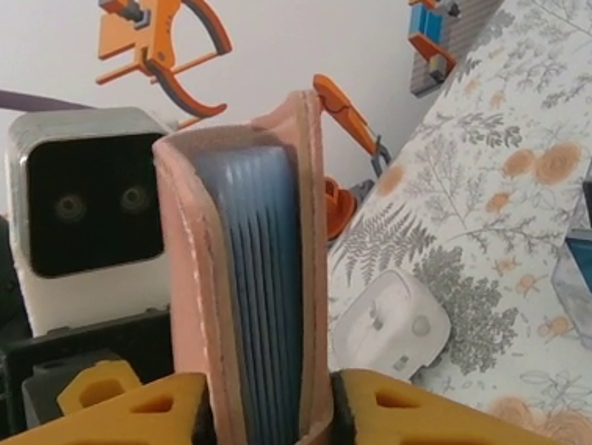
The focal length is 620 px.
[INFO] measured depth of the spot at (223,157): 7.5 cm
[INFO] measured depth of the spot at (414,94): 78.7 cm
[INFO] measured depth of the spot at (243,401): 7.6 cm
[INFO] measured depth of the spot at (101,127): 16.6 cm
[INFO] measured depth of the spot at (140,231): 17.9 cm
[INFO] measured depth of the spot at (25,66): 62.4 cm
